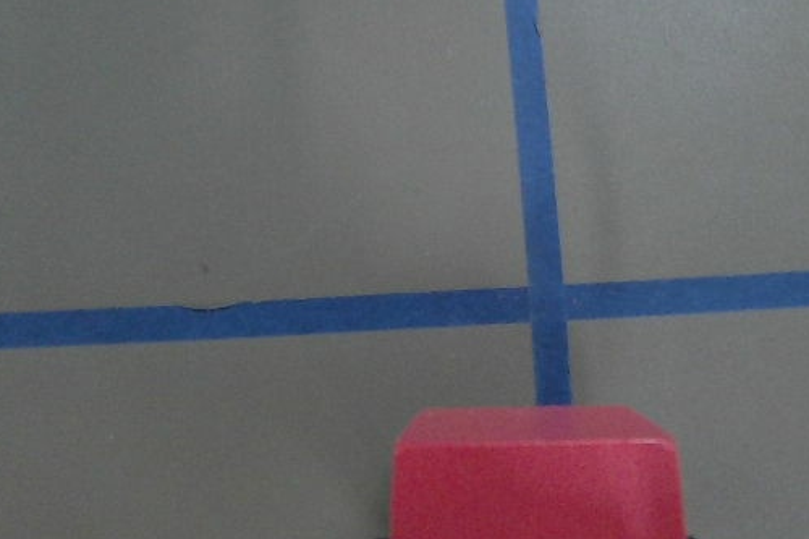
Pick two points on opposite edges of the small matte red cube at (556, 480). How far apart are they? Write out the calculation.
True span ≈ 5.2 cm
Opposite edges: (393, 480), (680, 480)
Apparent span = 680 - 393 = 287 px
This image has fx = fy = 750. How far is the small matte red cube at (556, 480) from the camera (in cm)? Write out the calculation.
Distance from the camera = focal length * true span / apparent span = 750 * 5.2 / 287 = 13.6 cm
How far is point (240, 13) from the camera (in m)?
0.23
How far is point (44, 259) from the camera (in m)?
0.22
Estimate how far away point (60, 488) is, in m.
0.20
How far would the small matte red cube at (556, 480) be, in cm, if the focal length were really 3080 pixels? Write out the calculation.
Distance from the camera = focal length * true span / apparent span = 3080 * 5.2 / 287 = 55.8 cm
